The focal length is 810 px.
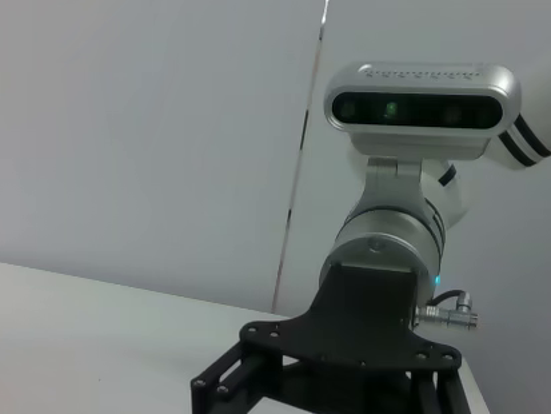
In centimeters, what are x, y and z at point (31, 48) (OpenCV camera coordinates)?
(-25.7, -16.7, 85.0)

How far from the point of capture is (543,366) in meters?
0.875

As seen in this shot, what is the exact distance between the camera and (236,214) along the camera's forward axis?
0.881 m

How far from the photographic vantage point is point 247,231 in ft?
2.903

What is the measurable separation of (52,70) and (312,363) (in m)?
0.594

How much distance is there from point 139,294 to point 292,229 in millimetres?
180

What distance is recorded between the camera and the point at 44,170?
0.876m

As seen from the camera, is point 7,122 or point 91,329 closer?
point 91,329

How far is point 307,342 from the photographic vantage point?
369mm

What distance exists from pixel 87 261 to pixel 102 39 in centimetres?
24.3

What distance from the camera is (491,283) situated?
86.4cm

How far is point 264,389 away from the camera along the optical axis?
373 millimetres

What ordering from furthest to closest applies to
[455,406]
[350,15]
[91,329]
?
[350,15]
[91,329]
[455,406]

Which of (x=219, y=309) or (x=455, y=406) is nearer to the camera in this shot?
(x=455, y=406)

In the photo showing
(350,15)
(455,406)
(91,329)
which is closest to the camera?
(455,406)

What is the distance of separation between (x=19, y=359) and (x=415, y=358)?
386mm

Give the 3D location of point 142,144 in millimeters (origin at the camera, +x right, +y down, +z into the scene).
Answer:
(-143, -67, 868)

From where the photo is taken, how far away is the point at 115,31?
843 mm

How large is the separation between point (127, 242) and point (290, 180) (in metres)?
0.193

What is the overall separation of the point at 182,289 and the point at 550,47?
0.452 meters

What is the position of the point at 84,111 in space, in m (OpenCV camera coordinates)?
(-0.204, -0.102, 0.862)

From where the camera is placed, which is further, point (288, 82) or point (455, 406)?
point (288, 82)

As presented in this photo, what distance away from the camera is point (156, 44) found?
0.845m
